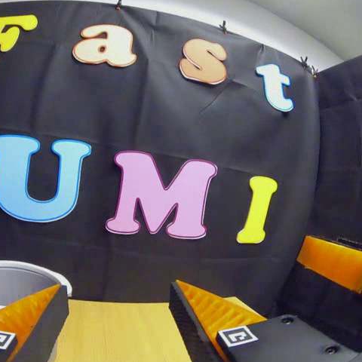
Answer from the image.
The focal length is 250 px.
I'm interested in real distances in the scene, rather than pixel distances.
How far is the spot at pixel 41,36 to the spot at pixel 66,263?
25.2 in
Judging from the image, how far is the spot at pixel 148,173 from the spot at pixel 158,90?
9.0 in
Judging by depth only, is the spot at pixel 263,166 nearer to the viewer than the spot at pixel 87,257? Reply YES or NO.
NO
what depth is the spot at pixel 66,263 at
18.6 in
